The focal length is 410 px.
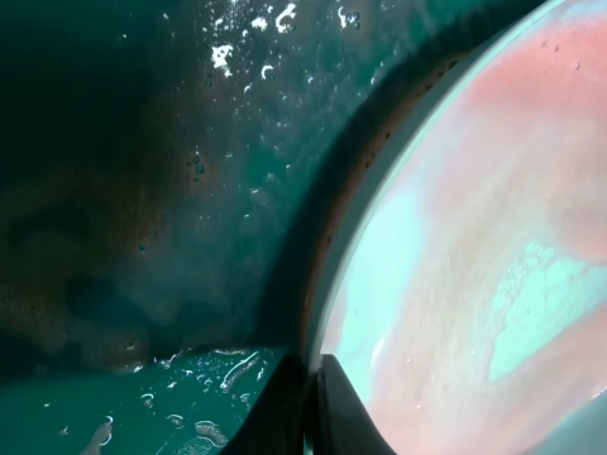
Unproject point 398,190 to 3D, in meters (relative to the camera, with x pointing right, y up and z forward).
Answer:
(0.023, 0.009, 0.099)

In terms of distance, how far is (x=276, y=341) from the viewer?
0.337 ft

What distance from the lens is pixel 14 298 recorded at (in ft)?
0.253

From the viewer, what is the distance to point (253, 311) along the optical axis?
98 mm

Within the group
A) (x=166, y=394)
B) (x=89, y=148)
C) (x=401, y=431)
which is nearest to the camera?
(x=89, y=148)

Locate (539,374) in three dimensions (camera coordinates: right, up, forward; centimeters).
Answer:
(8.6, -5.4, 14.7)

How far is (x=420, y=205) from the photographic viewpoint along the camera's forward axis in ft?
0.337

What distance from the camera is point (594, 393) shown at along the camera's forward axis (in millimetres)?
167

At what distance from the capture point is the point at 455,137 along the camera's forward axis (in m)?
0.100

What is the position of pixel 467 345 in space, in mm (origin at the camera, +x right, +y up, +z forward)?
(51, -37, 126)

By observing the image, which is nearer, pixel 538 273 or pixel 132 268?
pixel 132 268

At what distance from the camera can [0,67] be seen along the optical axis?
0.215 feet

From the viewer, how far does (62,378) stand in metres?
0.086

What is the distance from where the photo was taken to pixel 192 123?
7.9cm

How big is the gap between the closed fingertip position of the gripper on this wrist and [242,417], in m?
0.026

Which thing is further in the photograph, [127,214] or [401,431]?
[401,431]

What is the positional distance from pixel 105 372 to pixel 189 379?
19 millimetres

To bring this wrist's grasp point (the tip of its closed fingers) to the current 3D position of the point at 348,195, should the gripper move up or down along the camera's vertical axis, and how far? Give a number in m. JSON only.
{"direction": "up", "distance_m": 0.042}

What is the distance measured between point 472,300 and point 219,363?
0.075 m

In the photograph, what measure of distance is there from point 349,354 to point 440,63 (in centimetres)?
7.5

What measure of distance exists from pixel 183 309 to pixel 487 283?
3.41 inches

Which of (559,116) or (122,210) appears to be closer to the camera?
(122,210)

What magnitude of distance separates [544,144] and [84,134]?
0.369 ft

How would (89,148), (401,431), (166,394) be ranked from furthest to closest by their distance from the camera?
(401,431) > (166,394) > (89,148)

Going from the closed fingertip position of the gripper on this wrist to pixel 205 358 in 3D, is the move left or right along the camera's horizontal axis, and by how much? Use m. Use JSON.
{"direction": "left", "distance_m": 0.023}

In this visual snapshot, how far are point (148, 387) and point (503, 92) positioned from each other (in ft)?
0.363

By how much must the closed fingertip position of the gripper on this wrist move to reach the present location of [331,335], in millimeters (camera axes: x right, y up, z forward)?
(7, 7, 9)
